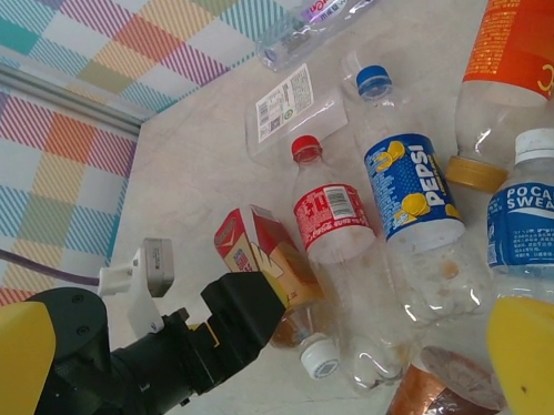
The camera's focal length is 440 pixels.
If the image were mistakenly rotated 180 degrees, which side of centre would the blue-labelled bottle at (440, 275) land on, right or left?
left
Suppose a camera move to centre the blue-labelled bottle at (440, 275) is too large. Which side of centre will the blue-labelled bottle at (440, 275) end up on, left or right?
left
